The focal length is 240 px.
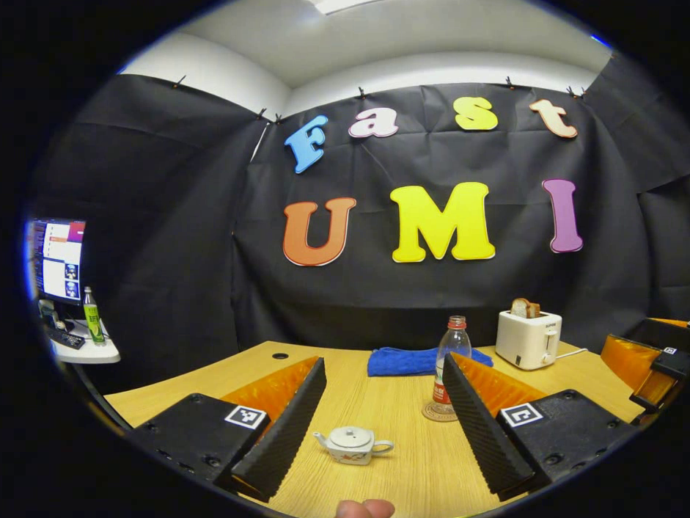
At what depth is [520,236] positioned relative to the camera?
0.557 m

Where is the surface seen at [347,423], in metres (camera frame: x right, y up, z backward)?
(-0.013, -0.315, -0.299)

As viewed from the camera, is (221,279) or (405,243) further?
(221,279)

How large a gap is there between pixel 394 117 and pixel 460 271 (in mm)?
782

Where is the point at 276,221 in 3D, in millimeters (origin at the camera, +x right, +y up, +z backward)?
(-283, 167, -901)

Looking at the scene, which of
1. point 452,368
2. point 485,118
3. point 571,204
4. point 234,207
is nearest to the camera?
point 452,368

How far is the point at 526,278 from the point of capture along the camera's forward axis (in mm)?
536

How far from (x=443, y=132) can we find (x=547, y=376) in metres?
0.975

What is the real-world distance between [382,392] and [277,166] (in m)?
1.089

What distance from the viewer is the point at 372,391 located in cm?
42.1

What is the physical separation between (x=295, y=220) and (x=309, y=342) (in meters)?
0.514

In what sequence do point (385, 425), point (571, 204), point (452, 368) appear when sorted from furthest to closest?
point (571, 204) → point (385, 425) → point (452, 368)

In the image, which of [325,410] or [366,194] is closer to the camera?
[325,410]

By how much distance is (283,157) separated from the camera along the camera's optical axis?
102.1 cm

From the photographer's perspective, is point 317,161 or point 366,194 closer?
point 366,194

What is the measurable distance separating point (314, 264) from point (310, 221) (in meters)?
0.190

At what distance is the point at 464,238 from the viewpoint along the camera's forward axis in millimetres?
634

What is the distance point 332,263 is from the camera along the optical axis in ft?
2.533

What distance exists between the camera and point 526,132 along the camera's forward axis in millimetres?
564

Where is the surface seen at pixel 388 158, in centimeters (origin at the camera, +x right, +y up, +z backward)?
(14.9, 43.5, -79.0)

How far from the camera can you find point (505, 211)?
1.931 feet

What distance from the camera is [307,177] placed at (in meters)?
0.931

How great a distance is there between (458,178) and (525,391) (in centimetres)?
77.0
